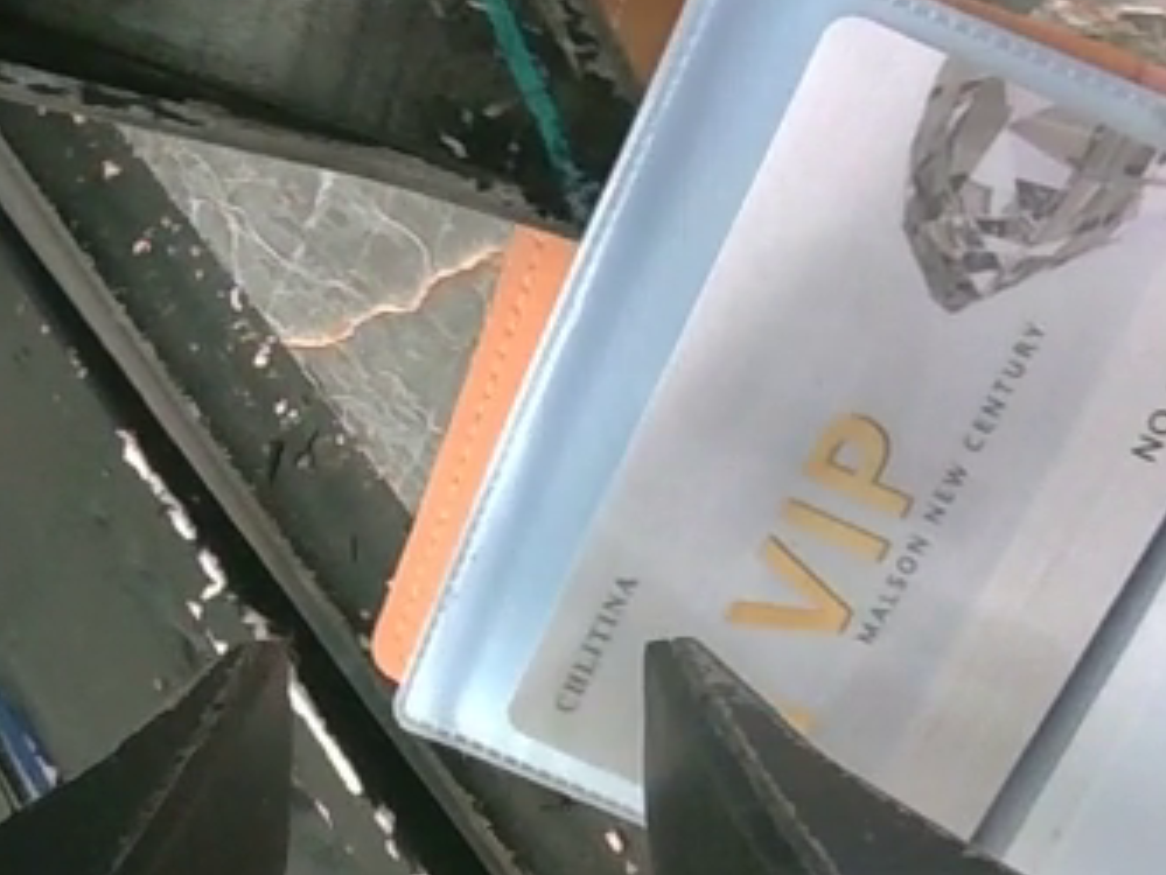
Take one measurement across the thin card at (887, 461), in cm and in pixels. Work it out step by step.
Real size ≈ 5.2 cm
Endpoints: (672, 361), (1129, 575)
Apparent size = √((1129 − 672)² + (575 − 361)²) = 505 px
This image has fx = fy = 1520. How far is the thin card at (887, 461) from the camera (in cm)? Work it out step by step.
Distance from the camera = focal length × real size / apparent size = 1520 × 5.2 / 505 = 15.7 cm
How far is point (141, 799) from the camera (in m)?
0.10
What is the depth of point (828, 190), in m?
0.15
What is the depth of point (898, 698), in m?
0.16
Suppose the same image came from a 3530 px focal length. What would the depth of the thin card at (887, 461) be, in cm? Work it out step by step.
Distance from the camera = focal length × real size / apparent size = 3530 × 5.2 / 505 = 36.3 cm
